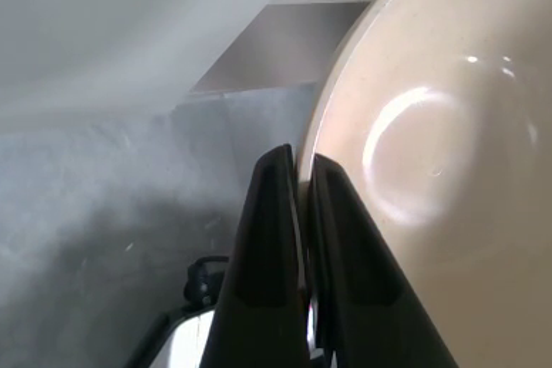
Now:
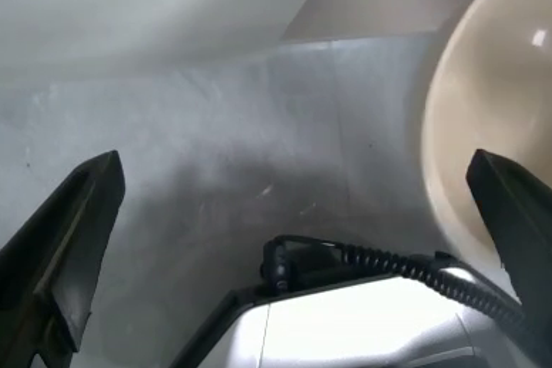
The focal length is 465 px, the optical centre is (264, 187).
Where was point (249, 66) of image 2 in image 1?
[154, 115]
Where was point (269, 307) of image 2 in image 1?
[199, 319]
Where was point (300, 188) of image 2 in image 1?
[207, 221]
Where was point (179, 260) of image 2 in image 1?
[99, 300]
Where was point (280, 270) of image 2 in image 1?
[204, 288]
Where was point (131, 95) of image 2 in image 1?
[43, 147]
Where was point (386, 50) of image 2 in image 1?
[269, 98]
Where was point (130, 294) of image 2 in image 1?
[51, 340]
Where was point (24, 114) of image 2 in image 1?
out of view
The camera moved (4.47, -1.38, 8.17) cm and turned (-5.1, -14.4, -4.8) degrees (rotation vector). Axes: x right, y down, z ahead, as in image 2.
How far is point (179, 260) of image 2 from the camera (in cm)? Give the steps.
Same point in image 1: (99, 300)
Lens distortion: small
Corrected for the turn = (99, 300) rotated by (5.1, 14.4, 4.8) degrees = (217, 243)
Parallax in x = 217 - 179 = 38 px
Pixels from centre = 217 - 264 = -47 px
Depth = (focal length * move right - pixels from centre * move ahead) / parallax = (465 * 4.47 - (-47) * 8.17) / 38 = (2078.55 - (-383.99)) / 38 = 2462.54 / 38 = 64.8 cm
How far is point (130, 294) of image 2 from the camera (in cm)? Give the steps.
Same point in image 1: (51, 340)
Lens distortion: small
Corrected for the turn = (51, 340) rotated by (5.1, 14.4, 4.8) degrees = (174, 273)
Parallax in x = 174 - 130 = 44 px
Pixels from centre = 174 - 264 = -90 px
Depth = (focal length * move right - pixels from centre * move ahead) / parallax = (465 * 4.47 - (-90) * 8.17) / 44 = (2078.55 - (-735.3)) / 44 = 2813.85 / 44 = 64.0 cm
